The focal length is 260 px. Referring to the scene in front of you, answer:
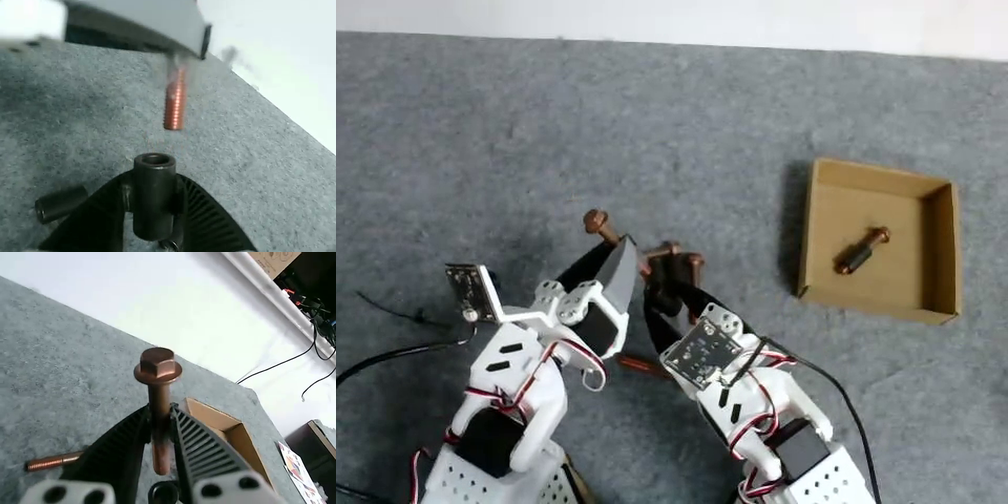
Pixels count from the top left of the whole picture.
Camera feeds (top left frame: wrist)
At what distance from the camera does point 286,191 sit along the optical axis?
0.32 meters

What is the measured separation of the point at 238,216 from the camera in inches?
10.25

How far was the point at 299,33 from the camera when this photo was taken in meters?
0.42

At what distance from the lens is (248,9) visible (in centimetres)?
45.3

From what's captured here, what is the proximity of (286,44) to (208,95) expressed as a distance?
0.531ft

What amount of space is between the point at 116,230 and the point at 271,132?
0.36 meters

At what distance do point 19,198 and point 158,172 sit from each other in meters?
0.14

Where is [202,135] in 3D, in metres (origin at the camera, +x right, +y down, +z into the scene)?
(0.044, 0.012, 0.328)

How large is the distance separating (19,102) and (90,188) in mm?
112

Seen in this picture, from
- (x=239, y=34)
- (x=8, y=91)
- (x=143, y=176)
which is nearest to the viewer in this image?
(x=143, y=176)

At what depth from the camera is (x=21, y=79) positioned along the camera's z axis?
0.27m

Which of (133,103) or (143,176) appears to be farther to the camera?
(133,103)

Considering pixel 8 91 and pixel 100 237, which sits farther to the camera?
pixel 8 91

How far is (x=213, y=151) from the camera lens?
0.32 metres

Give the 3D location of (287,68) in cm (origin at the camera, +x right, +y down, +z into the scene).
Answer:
(20.3, -9.8, 44.3)

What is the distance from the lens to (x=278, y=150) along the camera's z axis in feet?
1.23

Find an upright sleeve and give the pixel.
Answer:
(153,187)

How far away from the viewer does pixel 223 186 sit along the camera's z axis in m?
0.28
